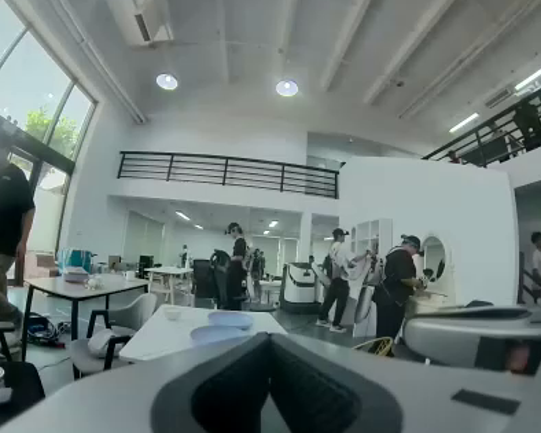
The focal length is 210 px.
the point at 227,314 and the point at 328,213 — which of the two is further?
the point at 328,213

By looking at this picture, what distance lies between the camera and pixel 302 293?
13.225 ft

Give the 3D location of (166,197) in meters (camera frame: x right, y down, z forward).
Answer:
(-2.583, -0.508, 4.858)

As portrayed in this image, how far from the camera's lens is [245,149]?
18.072ft

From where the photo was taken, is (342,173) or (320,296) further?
(342,173)

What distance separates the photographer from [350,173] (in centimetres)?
476.8

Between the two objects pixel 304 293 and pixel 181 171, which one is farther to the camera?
pixel 181 171

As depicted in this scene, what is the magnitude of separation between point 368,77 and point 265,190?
4493mm

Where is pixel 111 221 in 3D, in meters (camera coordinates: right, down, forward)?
(-4.400, 0.088, 4.919)

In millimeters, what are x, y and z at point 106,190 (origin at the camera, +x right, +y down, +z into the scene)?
(-4291, -756, 4594)

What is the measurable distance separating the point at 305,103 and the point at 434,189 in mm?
4719

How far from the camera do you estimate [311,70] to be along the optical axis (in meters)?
5.170

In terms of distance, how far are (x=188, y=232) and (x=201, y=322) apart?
7.127 metres

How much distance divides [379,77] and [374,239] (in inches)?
192.98

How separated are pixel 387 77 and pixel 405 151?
2432mm

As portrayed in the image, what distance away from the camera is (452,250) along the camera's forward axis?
196.4 centimetres

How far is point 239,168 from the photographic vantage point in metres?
5.368

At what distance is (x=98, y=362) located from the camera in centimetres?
79.1

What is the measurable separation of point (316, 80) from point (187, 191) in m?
4.816

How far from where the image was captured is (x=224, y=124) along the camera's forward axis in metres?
5.578

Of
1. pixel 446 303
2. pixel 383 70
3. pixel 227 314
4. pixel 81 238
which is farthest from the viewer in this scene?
pixel 383 70

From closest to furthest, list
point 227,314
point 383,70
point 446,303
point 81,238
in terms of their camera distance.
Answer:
point 227,314
point 446,303
point 81,238
point 383,70

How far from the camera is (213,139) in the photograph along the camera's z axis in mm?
5465
